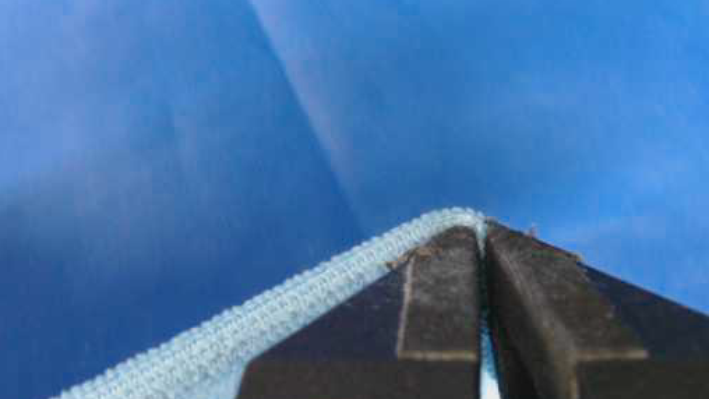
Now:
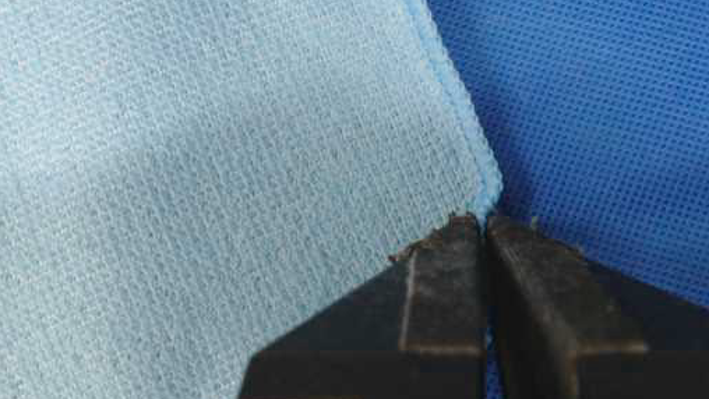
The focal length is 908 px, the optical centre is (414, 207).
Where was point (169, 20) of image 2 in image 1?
hidden
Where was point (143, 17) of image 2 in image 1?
hidden
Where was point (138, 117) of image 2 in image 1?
out of view
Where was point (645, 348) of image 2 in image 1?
on the gripper
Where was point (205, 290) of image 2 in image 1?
out of view
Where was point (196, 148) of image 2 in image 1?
out of view
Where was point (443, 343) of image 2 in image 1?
on the gripper
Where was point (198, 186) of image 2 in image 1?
out of view
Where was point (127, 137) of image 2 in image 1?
out of view
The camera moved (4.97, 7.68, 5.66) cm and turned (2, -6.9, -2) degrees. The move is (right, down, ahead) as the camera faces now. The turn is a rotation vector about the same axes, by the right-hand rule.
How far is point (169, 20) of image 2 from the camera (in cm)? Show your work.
Same point in image 1: hidden, so can't triangulate
Depth ≈ 16.1 cm
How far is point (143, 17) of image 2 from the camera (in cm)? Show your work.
Same point in image 1: hidden, so can't triangulate
Depth ≈ 16.1 cm
